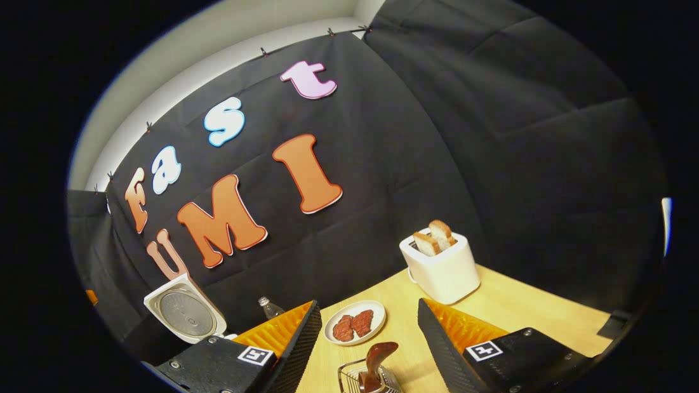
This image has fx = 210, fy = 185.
<question>Give the pixel coordinates of a toaster. (Use 'not visible' if it's out of view.)</question>
<answer>(442,268)</answer>
<question>Where in the image do you see a bottle, and how far from the camera (in centimeters)? (Use 'not visible' if it's out of view.)</question>
<answer>(269,307), 45.3 cm</answer>
<question>What is the depth value of the plate? Answer in a sentence. (Use 'not visible' if it's out of view.)</question>
<answer>The plate sits about 45.3 cm away.</answer>
